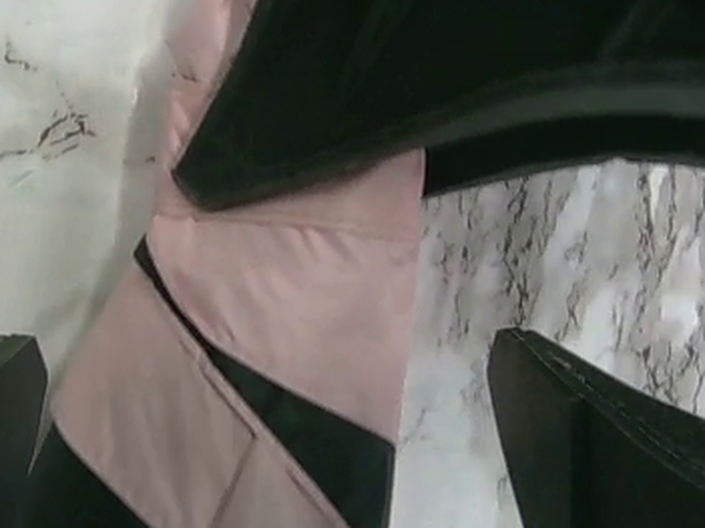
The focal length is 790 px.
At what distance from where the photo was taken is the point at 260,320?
15.8 cm

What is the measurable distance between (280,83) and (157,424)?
0.236ft

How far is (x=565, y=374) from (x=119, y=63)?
130 mm

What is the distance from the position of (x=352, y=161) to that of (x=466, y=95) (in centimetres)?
2.5

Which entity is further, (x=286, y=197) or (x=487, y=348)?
(x=487, y=348)

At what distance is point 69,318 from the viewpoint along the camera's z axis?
0.615 feet

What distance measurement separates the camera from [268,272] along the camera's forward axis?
0.523ft

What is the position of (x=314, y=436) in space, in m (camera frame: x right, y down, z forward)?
(-0.008, 0.034, 0.158)

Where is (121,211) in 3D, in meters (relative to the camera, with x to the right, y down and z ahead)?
(-0.057, -0.013, 0.191)

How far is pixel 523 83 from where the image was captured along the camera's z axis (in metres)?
0.128

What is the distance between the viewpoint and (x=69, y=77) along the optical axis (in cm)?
18.4

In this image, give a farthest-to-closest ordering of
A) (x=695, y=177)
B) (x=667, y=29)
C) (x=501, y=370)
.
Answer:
(x=695, y=177) → (x=501, y=370) → (x=667, y=29)

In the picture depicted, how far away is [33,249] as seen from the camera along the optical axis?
18.3cm

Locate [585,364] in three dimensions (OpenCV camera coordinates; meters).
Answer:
(0.036, 0.015, 0.125)

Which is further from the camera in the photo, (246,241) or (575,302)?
(575,302)

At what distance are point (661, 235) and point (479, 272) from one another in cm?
6.8

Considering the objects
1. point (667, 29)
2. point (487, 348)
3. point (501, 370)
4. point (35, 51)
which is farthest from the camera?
point (487, 348)

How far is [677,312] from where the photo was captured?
0.262 metres

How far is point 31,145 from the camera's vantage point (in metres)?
0.182

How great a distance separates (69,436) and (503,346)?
8.9 cm

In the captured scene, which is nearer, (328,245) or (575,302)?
(328,245)

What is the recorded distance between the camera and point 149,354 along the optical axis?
0.160 meters

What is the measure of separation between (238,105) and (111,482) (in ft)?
0.262
